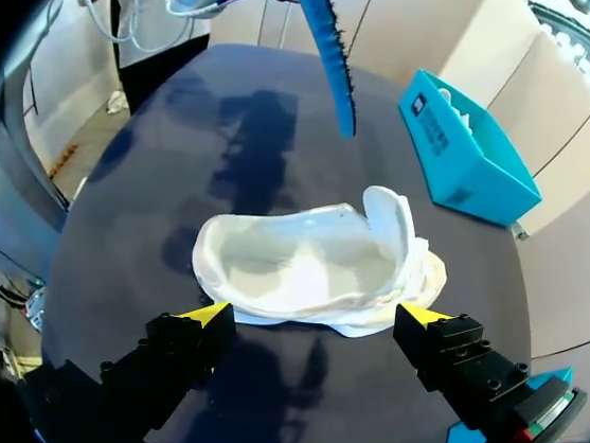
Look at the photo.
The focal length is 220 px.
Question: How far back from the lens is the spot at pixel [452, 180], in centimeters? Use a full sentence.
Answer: The camera is separated from the spot at pixel [452, 180] by 31.5 centimeters.

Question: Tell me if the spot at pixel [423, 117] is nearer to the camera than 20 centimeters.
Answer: nope

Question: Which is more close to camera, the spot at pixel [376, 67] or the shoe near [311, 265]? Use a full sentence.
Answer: For the spot at pixel [376, 67] versus the shoe near [311, 265], closer to the camera is the shoe near [311, 265].

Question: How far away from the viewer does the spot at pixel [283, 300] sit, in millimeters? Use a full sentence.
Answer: Along the camera's viewing axis, the spot at pixel [283, 300] is 217 millimeters out.

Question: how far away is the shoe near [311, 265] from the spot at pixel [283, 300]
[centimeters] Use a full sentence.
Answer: The estimated distance from the shoe near [311, 265] to the spot at pixel [283, 300] is 4.7 centimeters.

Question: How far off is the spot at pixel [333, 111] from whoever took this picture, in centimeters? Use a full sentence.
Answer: In this image, the depth of the spot at pixel [333, 111] is roughly 44.4 centimeters.

